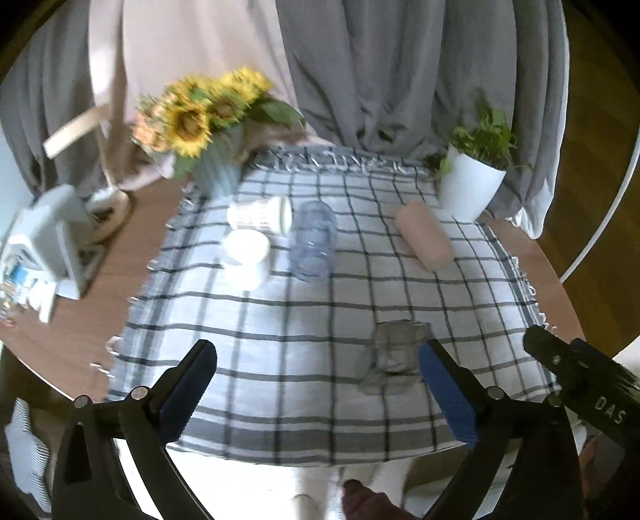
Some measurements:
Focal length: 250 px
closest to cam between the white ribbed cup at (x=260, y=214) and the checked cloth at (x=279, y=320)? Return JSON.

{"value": "checked cloth"}

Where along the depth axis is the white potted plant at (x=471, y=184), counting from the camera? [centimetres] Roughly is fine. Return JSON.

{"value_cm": 40}

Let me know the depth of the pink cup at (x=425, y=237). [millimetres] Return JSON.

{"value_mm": 358}

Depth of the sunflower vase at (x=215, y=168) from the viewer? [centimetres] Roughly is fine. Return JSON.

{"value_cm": 43}

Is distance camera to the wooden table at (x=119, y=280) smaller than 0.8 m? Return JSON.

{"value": true}

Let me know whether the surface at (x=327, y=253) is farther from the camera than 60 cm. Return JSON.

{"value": false}

